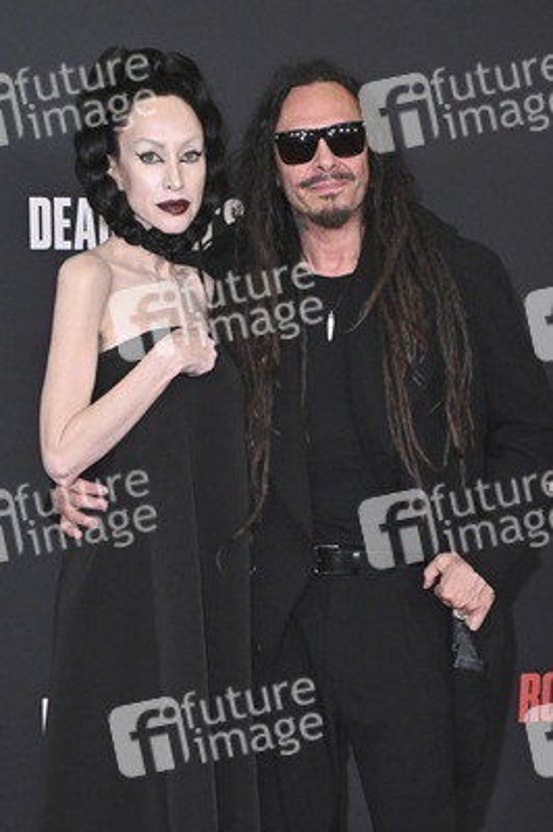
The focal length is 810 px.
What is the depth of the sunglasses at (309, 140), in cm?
132.3
